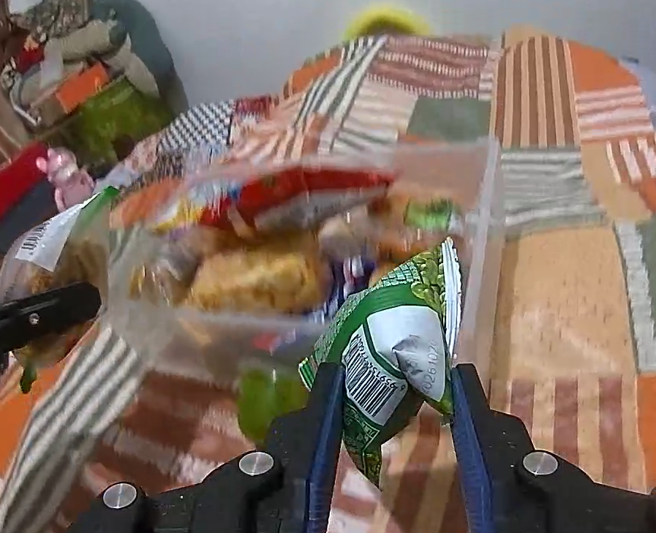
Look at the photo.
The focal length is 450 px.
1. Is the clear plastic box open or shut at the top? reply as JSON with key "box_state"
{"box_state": "open"}
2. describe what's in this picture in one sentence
A black gripper holds a green packet in front of a clear plastic box of packaged items on a patchwork-patterned cloth, with another gripper holding a bag at the left.
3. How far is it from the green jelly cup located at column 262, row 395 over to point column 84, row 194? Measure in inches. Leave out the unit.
43.5
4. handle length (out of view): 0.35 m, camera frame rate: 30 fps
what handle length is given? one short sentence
The handle length is given as 0.35 m.
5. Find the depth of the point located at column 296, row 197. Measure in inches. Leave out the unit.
9.2
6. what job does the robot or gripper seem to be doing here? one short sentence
It seems to be moving packaged snacks into or out of a container.
